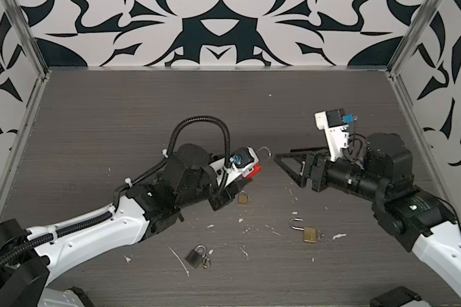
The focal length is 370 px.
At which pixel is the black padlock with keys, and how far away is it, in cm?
(198, 257), 85.0 cm
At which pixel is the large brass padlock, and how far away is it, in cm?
(310, 234), 88.2 cm
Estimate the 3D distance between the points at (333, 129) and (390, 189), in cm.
14.0
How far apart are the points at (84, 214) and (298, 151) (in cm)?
43.4
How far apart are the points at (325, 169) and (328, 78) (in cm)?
68.0
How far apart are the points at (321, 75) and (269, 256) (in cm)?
66.0
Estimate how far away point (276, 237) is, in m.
0.896
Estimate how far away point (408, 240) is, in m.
0.550
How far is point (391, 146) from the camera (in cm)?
57.7
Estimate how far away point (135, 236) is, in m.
0.576
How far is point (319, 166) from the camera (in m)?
0.649
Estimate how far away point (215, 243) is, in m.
0.880
